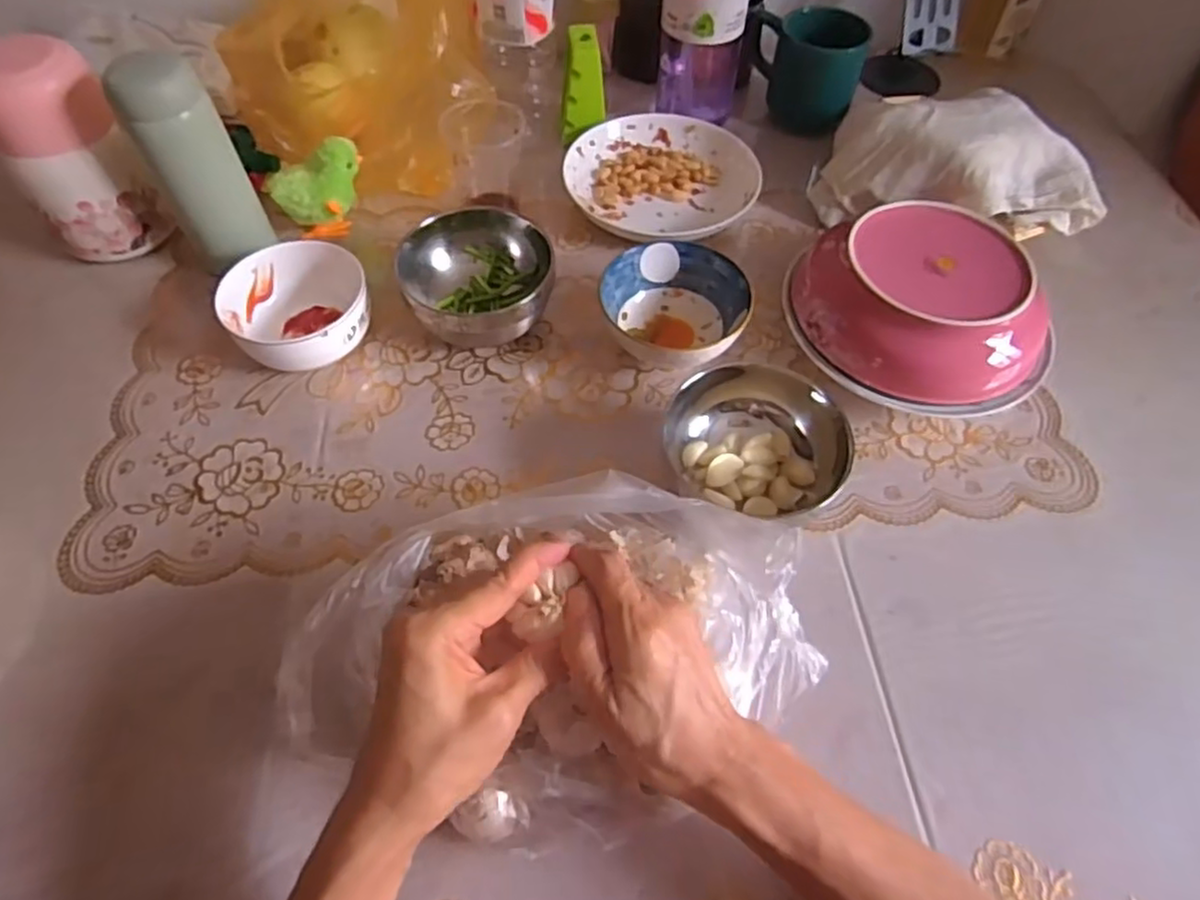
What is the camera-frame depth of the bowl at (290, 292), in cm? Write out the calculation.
Opposite edges: (213, 305), (369, 305)
Actual span across the view ≈ 12.0 cm
Span in pixels = 369 − 213 = 156 px
Focal length ≈ 700 px
Depth = focal length × actual span / span in pixels = 700 × 12.0 / 156 = 53.8 cm
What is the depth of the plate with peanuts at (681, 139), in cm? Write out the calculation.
Opposite edges: (562, 177), (762, 177)
Actual span across the view ≈ 18.8 cm
Span in pixels = 762 − 562 = 200 px
Depth = focal length × actual span / span in pixels = 700 × 18.8 / 200 = 65.8 cm
